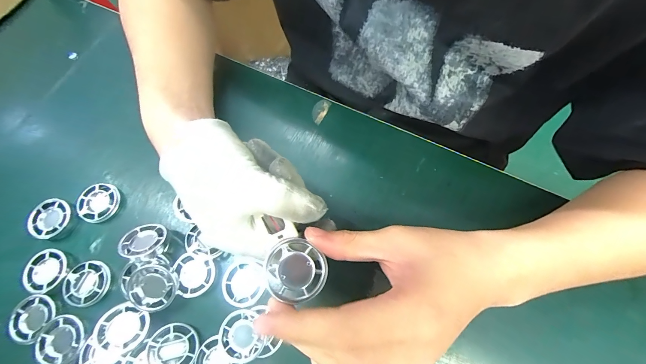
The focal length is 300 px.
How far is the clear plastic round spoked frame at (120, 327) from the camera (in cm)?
24.4
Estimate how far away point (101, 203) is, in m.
0.29
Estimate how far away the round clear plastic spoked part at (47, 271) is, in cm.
27.2
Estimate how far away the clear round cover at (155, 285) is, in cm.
25.2
